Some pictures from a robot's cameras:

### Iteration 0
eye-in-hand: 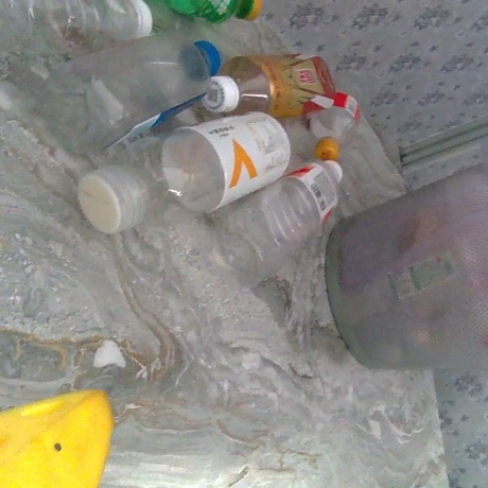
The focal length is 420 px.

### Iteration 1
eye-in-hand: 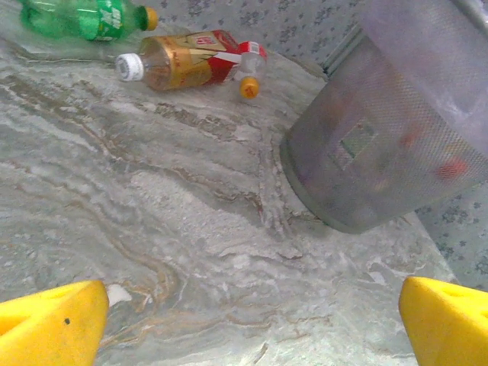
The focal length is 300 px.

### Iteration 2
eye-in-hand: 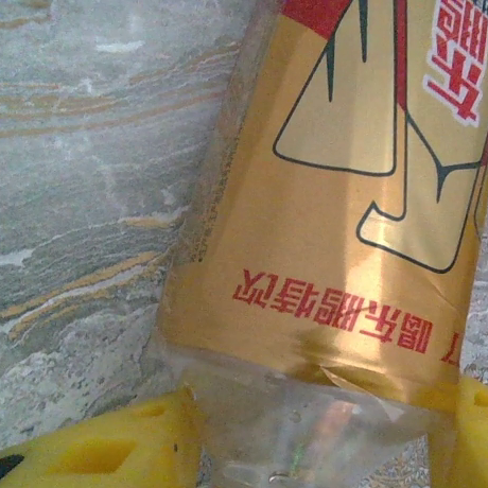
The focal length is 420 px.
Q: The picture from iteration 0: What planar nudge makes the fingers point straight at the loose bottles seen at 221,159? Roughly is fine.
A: Left by 6 cm, then up by 0 cm
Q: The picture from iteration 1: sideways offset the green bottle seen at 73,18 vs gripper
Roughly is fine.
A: Left by 20 cm
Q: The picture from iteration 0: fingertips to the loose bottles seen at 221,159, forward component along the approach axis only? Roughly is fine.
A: About 23 cm
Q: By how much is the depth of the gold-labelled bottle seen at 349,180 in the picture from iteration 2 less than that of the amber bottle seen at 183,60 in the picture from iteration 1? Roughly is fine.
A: 29 cm
